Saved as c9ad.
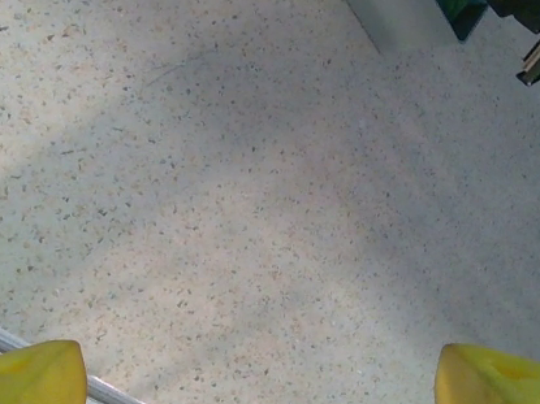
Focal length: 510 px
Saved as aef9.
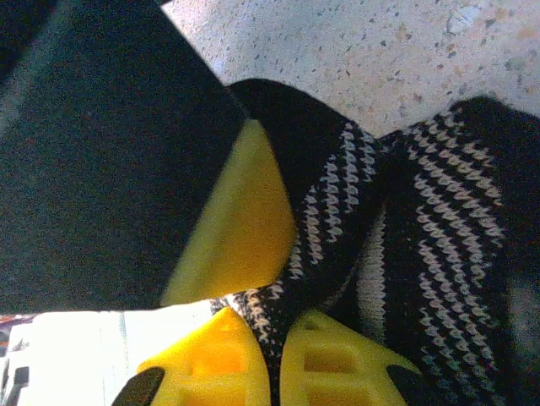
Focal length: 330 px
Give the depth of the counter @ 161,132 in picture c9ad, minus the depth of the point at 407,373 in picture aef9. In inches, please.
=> 10.9
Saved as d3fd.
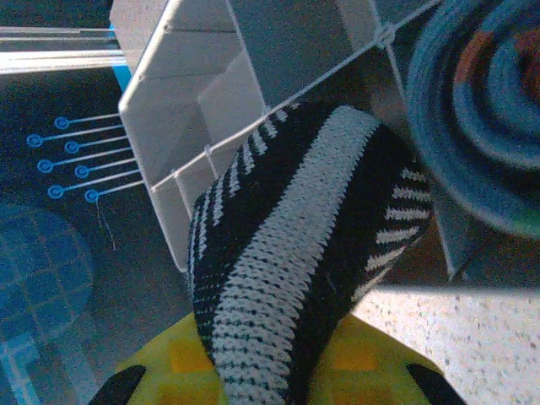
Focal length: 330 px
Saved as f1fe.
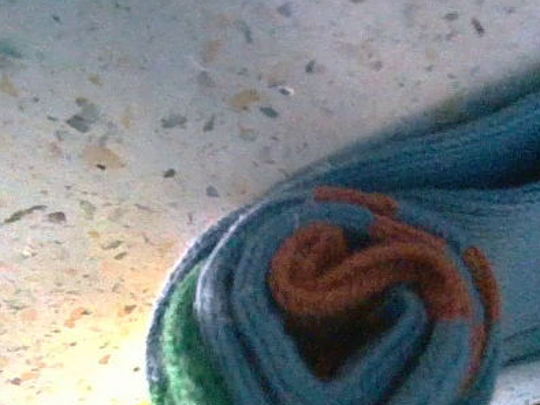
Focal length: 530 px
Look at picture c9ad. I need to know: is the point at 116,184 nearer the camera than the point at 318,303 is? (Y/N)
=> Y
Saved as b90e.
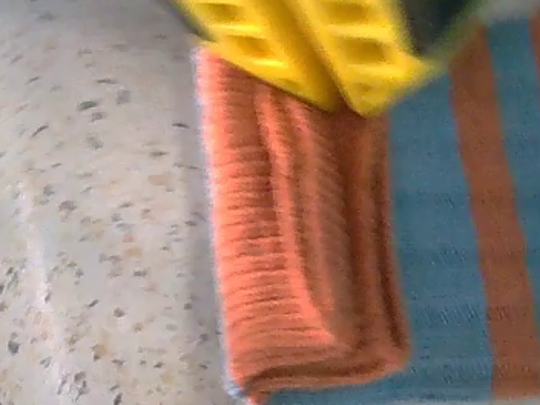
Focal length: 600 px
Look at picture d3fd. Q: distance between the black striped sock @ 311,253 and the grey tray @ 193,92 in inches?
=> 11.0
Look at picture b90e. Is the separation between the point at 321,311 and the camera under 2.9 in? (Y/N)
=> N
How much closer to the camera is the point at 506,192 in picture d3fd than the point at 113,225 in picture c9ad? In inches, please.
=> 9.7
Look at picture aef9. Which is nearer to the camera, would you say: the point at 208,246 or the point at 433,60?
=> point at 208,246
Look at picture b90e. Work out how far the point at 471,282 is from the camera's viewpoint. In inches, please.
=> 5.8
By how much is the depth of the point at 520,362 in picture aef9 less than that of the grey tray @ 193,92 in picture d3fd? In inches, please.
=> 9.4
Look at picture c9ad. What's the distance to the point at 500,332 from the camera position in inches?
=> 24.0
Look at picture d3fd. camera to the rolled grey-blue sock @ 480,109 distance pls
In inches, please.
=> 2.7
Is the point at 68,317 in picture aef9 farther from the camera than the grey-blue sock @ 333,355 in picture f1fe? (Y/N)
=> Y
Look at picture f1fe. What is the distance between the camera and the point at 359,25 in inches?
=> 2.6
